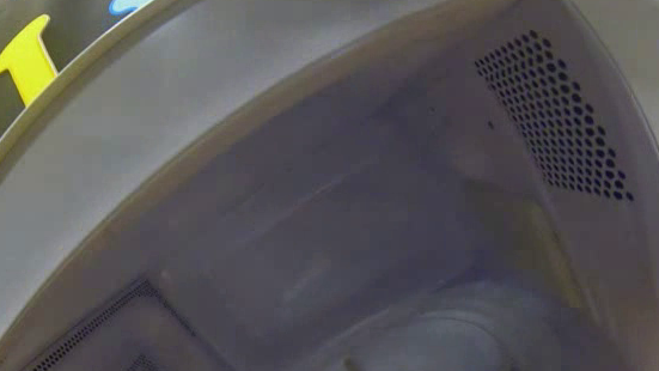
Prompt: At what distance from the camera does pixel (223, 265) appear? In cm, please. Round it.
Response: approximately 29 centimeters

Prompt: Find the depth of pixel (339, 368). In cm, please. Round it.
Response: approximately 25 centimeters

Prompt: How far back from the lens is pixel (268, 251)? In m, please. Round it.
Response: approximately 0.29 meters

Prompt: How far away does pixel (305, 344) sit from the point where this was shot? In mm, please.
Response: approximately 294 millimeters

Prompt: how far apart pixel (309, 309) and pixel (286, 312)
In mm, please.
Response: approximately 19 millimeters

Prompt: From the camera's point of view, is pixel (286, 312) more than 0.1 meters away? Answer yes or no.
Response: yes

